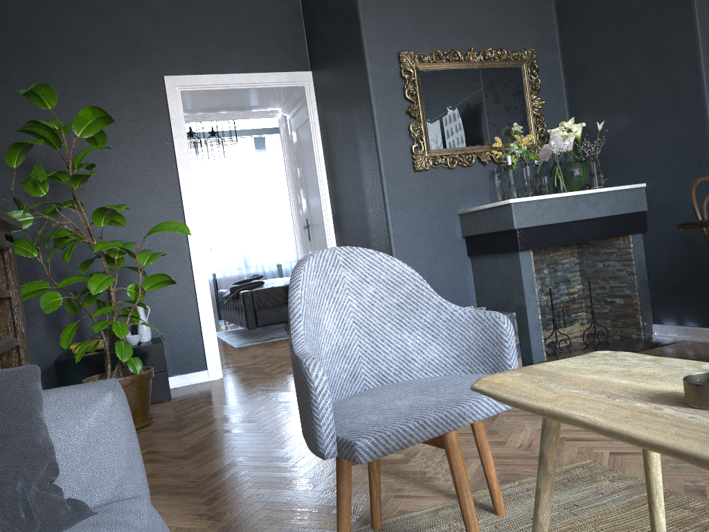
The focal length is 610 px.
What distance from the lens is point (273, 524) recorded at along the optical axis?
1.87m

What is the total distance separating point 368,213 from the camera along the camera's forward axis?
4.20 meters

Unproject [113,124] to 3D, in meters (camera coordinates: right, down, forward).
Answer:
(-1.73, -1.09, 4.42)

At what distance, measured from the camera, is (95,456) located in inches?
44.8

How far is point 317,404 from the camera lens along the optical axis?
1303 millimetres

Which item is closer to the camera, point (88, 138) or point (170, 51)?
point (88, 138)

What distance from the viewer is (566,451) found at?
2.14 metres

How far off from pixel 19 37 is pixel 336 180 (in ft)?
7.88

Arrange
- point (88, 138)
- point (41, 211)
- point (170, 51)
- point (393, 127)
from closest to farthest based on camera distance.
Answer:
point (88, 138)
point (393, 127)
point (41, 211)
point (170, 51)

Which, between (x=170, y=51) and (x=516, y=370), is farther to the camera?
(x=170, y=51)

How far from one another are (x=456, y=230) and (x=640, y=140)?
4.10 ft

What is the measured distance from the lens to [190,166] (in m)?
4.59

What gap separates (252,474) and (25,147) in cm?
217

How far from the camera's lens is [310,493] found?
2083 millimetres

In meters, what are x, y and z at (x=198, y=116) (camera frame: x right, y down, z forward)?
(-1.40, -1.44, 5.52)

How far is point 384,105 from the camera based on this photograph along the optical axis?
12.8 ft

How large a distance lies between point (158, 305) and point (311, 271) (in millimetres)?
3166

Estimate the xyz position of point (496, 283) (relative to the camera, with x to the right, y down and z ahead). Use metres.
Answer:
(0.89, 0.05, 3.84)

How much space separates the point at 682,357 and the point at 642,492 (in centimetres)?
178

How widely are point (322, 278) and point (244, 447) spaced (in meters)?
1.36

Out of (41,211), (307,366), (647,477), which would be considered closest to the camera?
(647,477)

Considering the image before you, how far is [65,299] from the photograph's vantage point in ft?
14.1

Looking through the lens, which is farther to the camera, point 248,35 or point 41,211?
point 248,35
